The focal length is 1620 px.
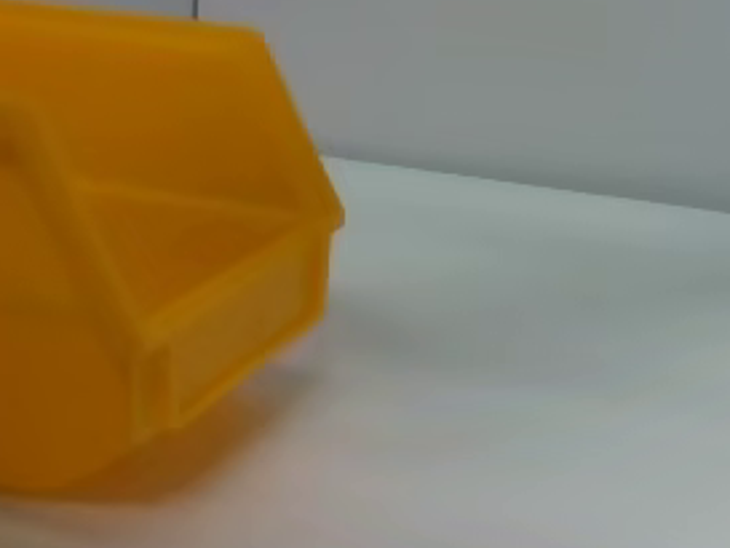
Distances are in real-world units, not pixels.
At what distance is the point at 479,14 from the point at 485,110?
51 mm

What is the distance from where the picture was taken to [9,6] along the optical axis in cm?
57.0

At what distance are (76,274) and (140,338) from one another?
0.080 feet

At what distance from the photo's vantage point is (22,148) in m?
0.43

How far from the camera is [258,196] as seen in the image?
21.73 inches

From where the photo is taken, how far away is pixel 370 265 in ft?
2.30

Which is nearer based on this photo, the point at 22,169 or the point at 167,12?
the point at 22,169

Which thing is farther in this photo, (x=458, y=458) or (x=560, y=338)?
(x=560, y=338)

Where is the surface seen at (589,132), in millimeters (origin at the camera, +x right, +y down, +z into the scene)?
(117, -73, 839)

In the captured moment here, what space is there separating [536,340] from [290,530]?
0.18m

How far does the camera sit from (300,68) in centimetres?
88.1

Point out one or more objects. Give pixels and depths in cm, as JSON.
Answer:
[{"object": "yellow bin", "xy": [65, 292], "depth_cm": 44.0}]

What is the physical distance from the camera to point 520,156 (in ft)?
2.80

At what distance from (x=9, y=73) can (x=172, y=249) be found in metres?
0.09

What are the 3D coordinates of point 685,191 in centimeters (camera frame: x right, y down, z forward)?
(16.5, -4.2, 83.1)

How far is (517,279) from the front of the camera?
0.69 meters

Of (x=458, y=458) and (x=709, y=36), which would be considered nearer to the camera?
(x=458, y=458)

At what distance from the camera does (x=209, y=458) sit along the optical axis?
19.99 inches
